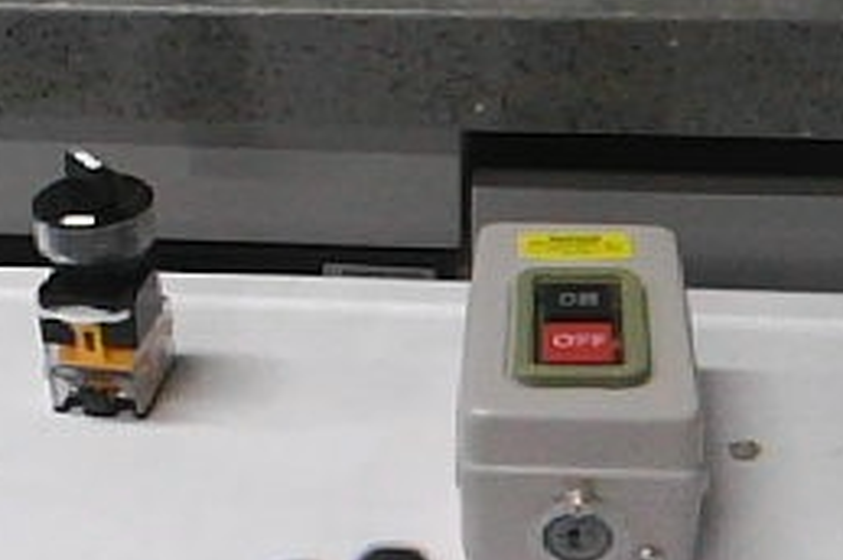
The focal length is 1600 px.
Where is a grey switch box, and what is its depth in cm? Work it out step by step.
Location: (584, 473)
Endpoints: (460, 403), (698, 403)
Size in pixels = 698 - 460 = 238 px
Actual size ≈ 5.5 cm
Distance = focal length × actual size / size in pixels = 1600 × 5.5 / 238 = 37.0 cm
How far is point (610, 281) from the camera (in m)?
0.42
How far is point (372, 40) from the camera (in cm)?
49.5
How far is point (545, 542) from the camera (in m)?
0.39
